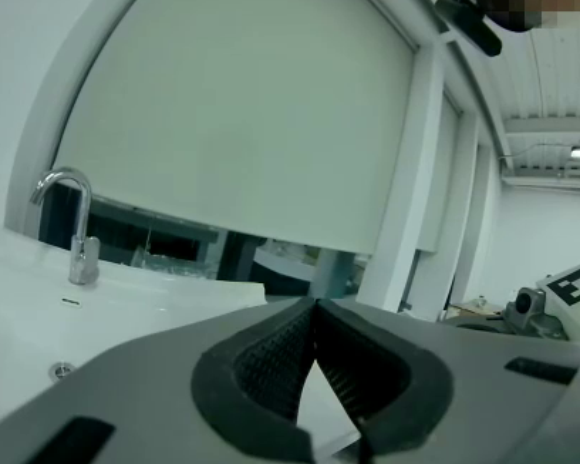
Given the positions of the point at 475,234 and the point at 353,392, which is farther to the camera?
the point at 475,234

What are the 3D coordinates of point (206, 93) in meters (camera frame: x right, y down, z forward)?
(-0.302, -0.470, 0.628)

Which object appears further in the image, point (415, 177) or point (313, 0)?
point (415, 177)

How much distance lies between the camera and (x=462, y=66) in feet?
3.557

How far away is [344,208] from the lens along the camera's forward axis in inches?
41.68

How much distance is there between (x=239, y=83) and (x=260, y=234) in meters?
0.592

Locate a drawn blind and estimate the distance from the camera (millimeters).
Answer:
(239,87), 671 millimeters

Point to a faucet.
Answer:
[80,258]

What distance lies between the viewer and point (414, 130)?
3.587 ft

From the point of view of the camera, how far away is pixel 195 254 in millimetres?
1273

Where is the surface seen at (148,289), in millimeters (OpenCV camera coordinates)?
(-359, 156, 505)

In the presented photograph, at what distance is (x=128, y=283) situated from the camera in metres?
0.485

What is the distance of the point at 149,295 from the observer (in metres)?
0.494

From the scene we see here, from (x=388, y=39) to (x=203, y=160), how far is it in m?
1.341

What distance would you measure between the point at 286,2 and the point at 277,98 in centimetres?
48.6

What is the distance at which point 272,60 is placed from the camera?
2.256ft

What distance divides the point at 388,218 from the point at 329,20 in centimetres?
115.0

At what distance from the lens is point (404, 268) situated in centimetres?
121.5
